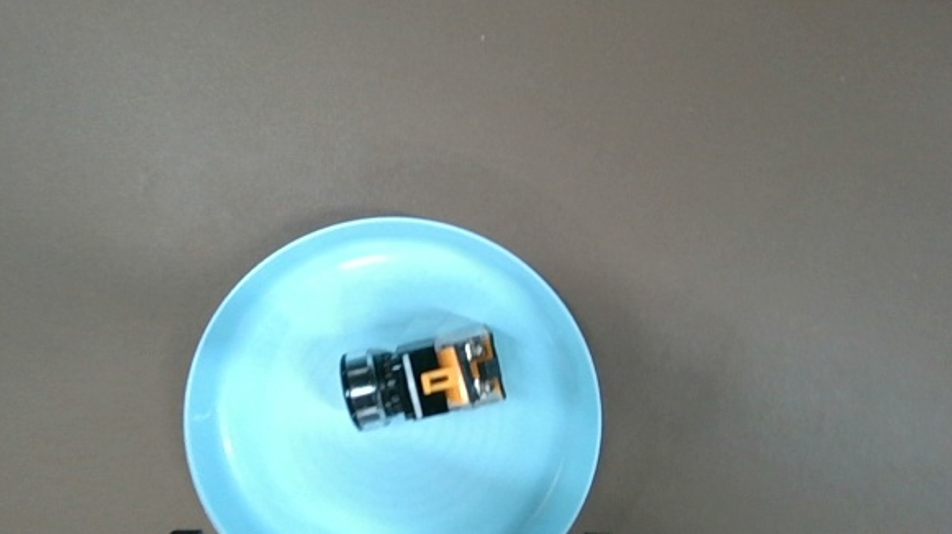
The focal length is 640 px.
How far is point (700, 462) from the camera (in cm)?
30.2
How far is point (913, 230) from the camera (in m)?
0.29
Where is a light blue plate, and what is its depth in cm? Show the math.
Pixel: (403, 521)
Edges: (207, 328), (578, 513)
Apparent size = sqrt((578 - 207)**2 + (513 - 328)**2) = 415 px
Real size ~ 18.4 cm
Depth = focal length * real size / apparent size = 640 * 18.4 / 415 = 28.4 cm
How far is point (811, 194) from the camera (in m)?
0.29
